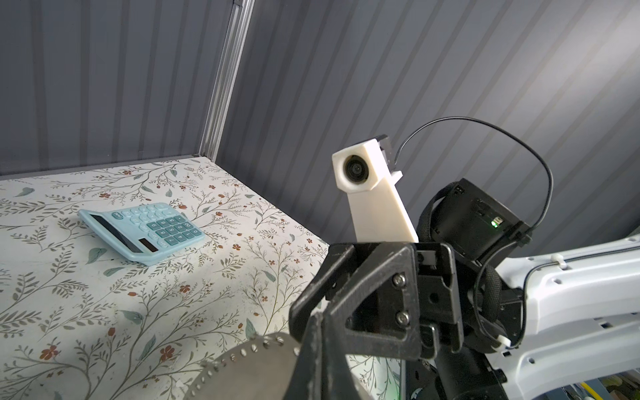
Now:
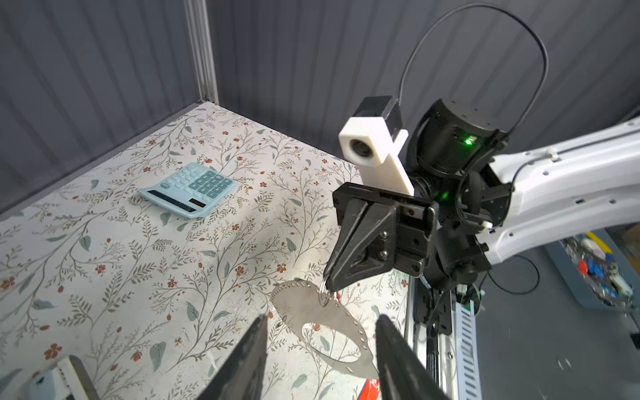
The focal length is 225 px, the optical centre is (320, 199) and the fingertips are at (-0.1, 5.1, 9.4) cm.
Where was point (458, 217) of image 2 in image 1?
[473, 318]
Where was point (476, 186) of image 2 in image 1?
[494, 283]
